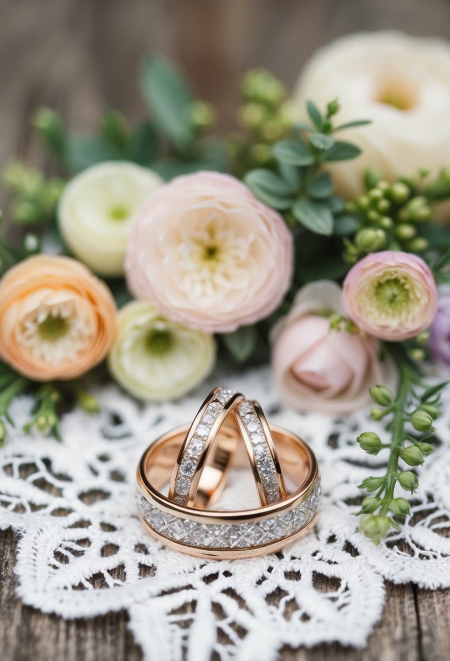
**Depth check: which is nearer the camera, the spot at pixel (x=239, y=373) or the diamond pave band at (x=232, y=529)?**
The diamond pave band at (x=232, y=529) is in front.

**Depth check: which is nearer the camera, the spot at pixel (x=238, y=304) or the spot at pixel (x=429, y=55)?**
The spot at pixel (x=238, y=304) is in front.

**What's the camera depth reading for the sprig of greenery at (x=400, y=444)? A rough figure will do.**
It's about 124 millimeters away.

**How far is the sprig of greenery at (x=400, y=444) from the diamond pave band at (x=232, y=529)? A rough figure will do.**
Looks like 24 millimeters.

**Distance of the spot at pixel (x=239, y=373) relative to the spot at pixel (x=238, y=304)? A rough figure will do.**
It comes to 25 millimeters.

**If I drew a straight line from the spot at pixel (x=429, y=55) to the spot at pixel (x=73, y=327), how long would it be? A rough figure will do.**
roughly 74 millimeters

**Is the spot at pixel (x=73, y=327) less than 70 millimeters out from the lens?**
Nope

